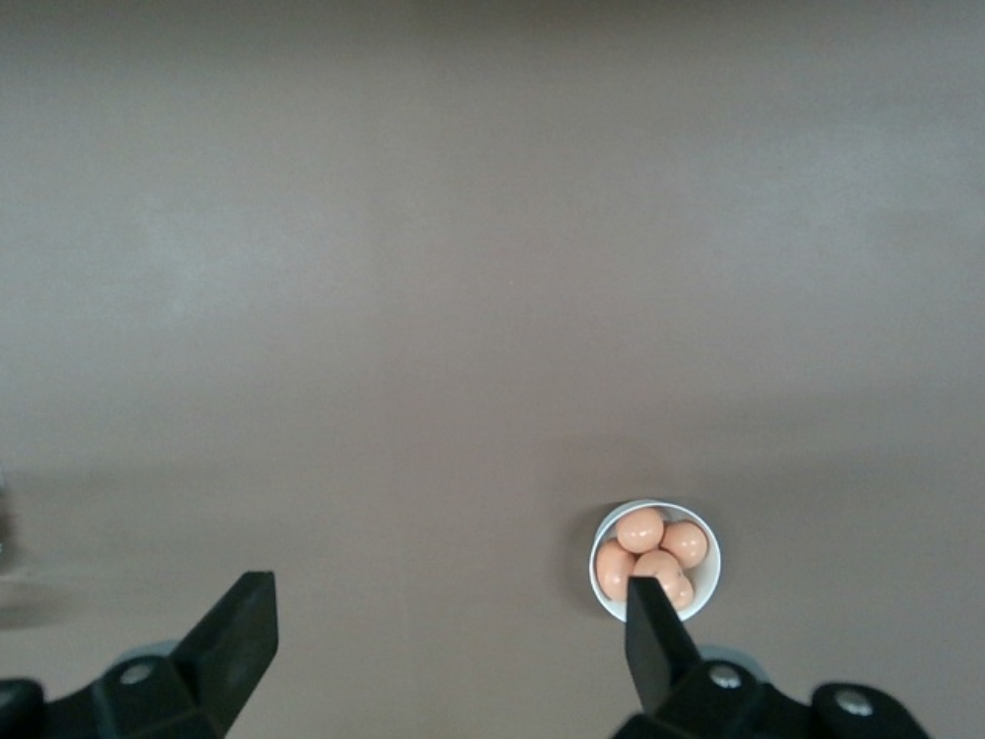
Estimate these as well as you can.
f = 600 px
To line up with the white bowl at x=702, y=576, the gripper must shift right.
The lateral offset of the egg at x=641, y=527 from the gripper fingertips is 14.0 cm to the right.
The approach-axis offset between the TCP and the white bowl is 35.3 cm.
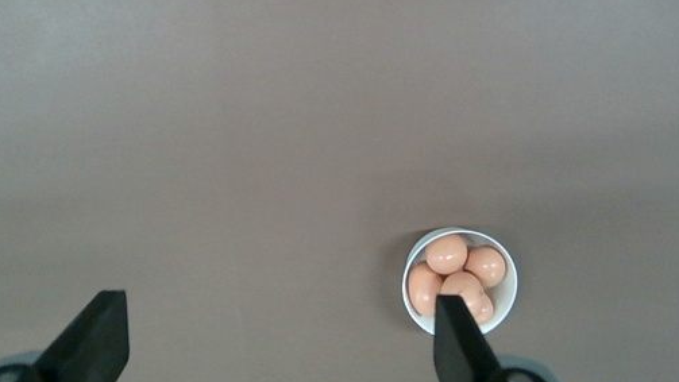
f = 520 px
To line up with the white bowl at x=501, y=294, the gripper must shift right.
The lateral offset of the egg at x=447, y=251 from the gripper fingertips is 14.0 cm to the right.
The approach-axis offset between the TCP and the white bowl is 35.3 cm.
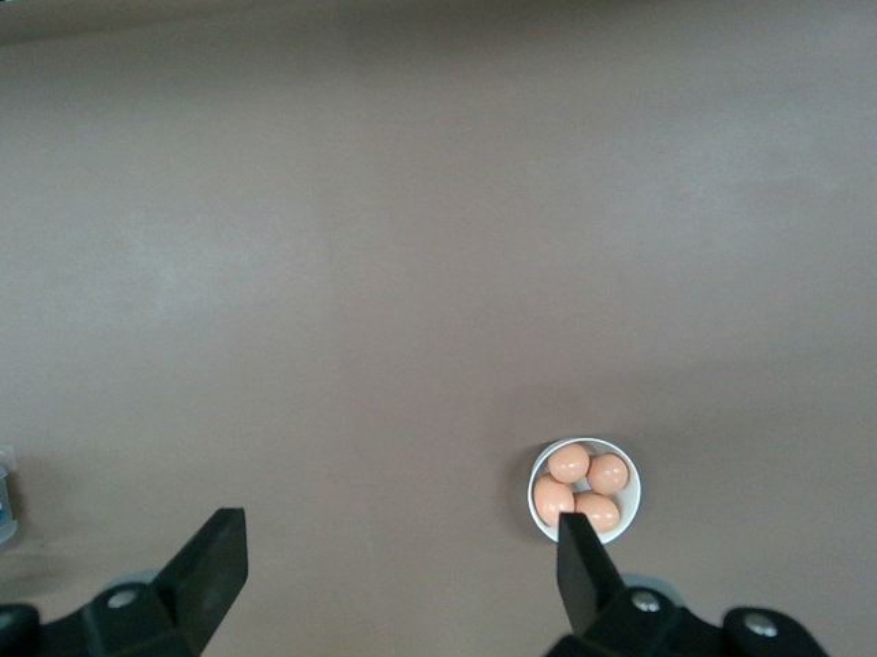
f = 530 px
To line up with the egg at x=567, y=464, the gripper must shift right.
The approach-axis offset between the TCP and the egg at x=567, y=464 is 36.2 cm.
